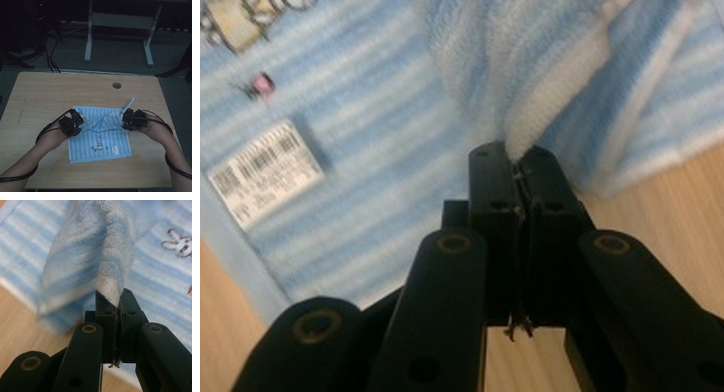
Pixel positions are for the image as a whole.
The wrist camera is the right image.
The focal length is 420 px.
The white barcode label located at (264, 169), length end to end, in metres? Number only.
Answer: 0.038
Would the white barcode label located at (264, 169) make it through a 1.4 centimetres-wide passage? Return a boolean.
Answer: false
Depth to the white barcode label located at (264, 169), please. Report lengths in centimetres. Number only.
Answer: 16.2
